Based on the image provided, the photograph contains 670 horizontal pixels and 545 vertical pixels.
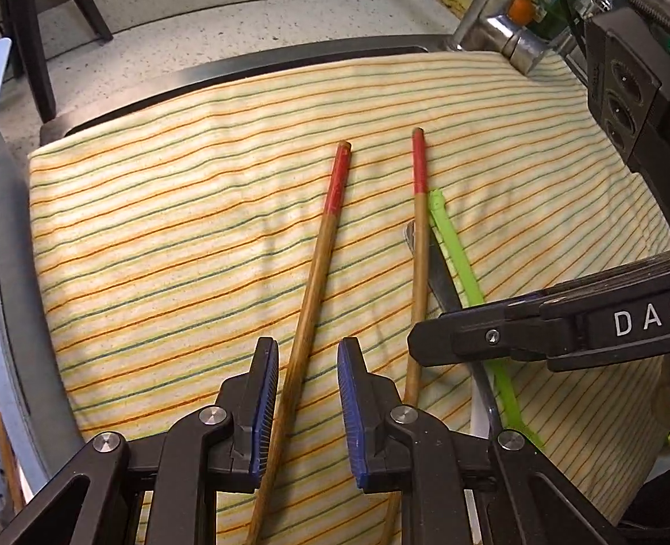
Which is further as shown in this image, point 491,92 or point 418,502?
point 491,92

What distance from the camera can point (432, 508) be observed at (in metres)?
0.05

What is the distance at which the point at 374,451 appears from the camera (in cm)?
7.1

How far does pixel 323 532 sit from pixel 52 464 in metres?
0.11

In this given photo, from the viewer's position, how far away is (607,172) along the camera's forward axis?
247 millimetres

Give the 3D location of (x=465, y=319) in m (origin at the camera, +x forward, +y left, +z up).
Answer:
(0.122, -0.047, -0.017)

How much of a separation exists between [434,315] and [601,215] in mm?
188

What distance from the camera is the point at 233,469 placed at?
0.218 ft

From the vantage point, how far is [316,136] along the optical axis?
7.07 inches

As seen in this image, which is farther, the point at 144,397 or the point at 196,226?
the point at 196,226

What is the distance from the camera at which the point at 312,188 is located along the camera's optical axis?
0.551 feet

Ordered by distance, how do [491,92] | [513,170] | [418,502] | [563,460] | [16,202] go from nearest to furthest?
1. [418,502]
2. [16,202]
3. [563,460]
4. [513,170]
5. [491,92]

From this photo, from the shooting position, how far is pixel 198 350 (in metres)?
0.13

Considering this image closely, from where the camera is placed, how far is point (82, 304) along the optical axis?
0.12 m

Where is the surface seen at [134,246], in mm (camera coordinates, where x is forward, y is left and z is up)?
(136, 87, 11)

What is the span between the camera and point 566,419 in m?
0.16

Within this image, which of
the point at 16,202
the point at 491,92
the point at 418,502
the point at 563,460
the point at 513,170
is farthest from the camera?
the point at 491,92

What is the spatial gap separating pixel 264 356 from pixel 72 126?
219 millimetres

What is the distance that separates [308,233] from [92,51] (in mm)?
267

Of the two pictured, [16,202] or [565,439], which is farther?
[565,439]

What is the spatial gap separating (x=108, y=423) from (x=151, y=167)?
0.12 m

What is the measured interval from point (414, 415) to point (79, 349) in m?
0.13

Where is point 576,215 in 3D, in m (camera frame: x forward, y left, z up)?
(0.213, -0.178, 0.039)
